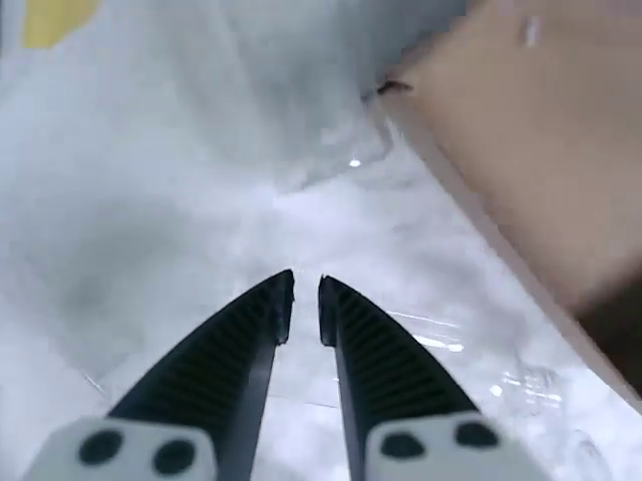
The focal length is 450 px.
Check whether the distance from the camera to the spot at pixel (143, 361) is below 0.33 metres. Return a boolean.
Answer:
True
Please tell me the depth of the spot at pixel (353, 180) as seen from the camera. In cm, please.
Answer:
17.7
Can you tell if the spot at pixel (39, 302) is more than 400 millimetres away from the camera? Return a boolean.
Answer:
False
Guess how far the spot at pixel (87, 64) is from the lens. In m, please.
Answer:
0.168
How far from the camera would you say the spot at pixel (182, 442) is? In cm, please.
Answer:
7.4
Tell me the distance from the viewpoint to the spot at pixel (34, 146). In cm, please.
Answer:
17.3
